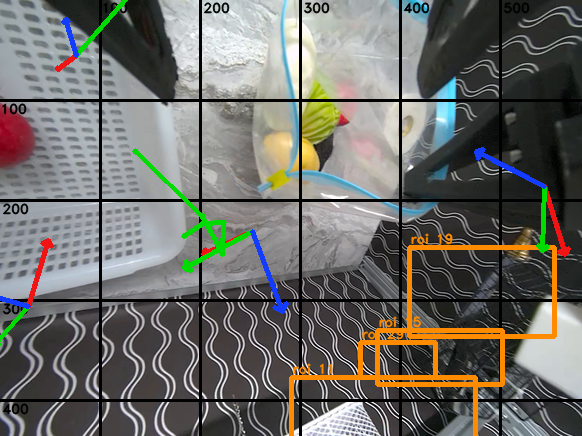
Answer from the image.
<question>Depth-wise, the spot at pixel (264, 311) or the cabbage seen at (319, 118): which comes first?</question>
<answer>The cabbage seen at (319, 118)</answer>
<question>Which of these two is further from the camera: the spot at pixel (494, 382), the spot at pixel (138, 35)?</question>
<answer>The spot at pixel (494, 382)</answer>
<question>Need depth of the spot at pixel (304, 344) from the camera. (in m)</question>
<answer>Approximately 0.506 metres</answer>
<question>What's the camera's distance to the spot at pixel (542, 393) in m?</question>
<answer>Approximately 0.431 metres</answer>
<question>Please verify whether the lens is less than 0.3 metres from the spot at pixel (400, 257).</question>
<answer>No</answer>
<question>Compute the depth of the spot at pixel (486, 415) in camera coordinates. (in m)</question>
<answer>Approximately 0.432 metres</answer>
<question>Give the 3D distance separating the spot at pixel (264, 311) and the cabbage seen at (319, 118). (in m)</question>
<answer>Approximately 0.401 metres</answer>
